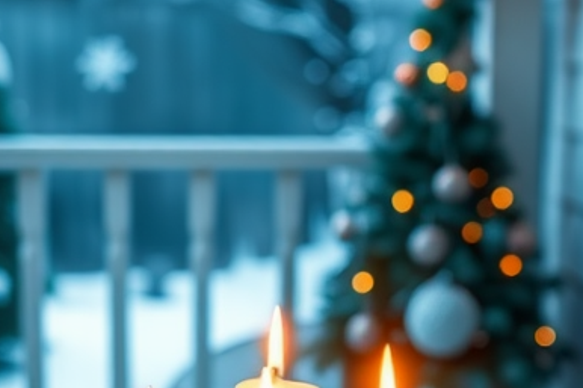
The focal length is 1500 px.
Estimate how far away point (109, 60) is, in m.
5.867
